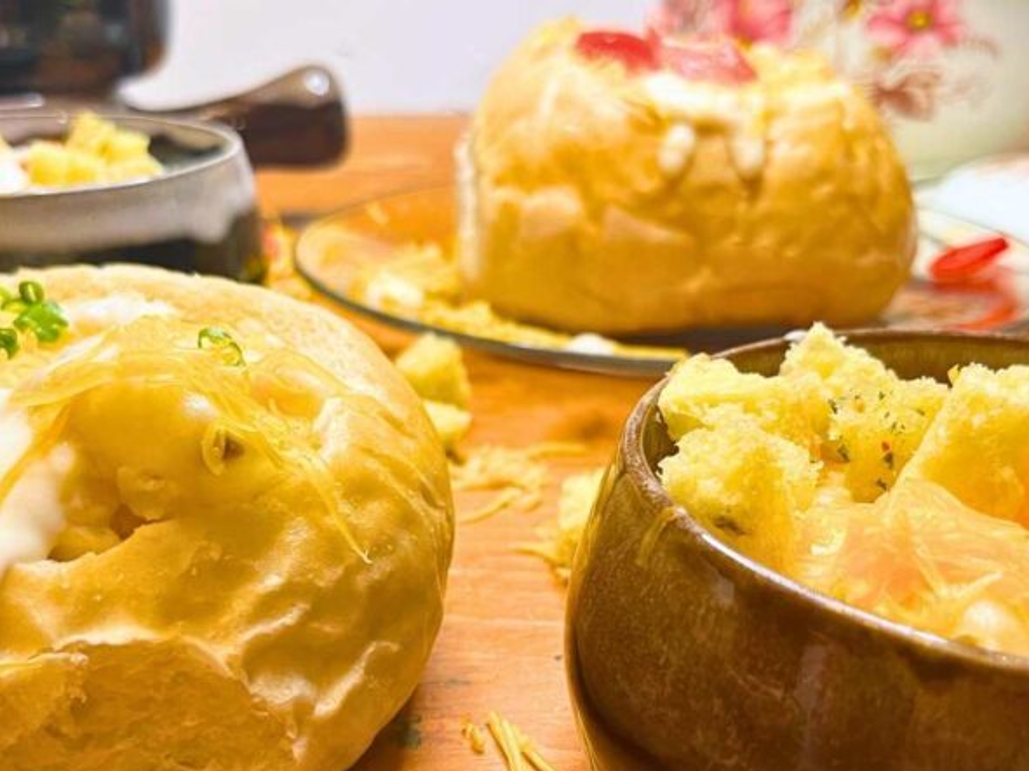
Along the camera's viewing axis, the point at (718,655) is 34.0 cm out.
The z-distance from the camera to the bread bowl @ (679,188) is 57.9 cm.
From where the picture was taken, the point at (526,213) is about 59.2 cm away.
